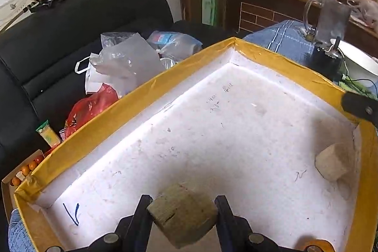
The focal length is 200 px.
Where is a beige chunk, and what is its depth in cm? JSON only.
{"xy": [182, 217], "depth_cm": 9.2}
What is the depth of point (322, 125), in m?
0.206
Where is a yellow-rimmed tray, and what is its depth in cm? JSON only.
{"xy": [134, 98], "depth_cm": 16.4}
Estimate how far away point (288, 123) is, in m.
0.207
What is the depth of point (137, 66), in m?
0.473
